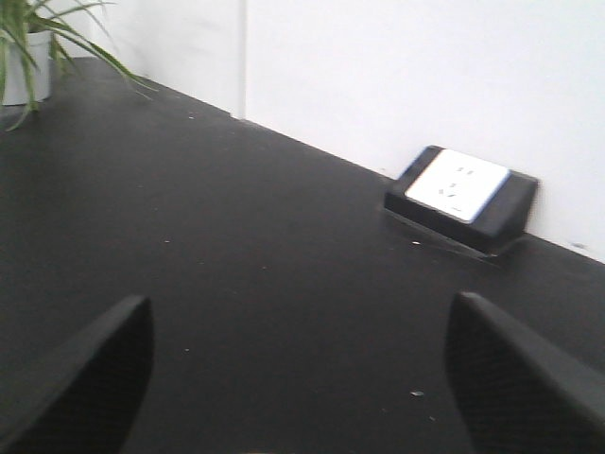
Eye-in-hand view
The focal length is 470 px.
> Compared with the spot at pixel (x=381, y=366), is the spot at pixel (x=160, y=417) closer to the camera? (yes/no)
yes
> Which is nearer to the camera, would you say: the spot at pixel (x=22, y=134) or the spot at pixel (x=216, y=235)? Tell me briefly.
The spot at pixel (x=216, y=235).
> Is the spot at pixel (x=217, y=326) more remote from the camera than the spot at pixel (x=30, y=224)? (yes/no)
no
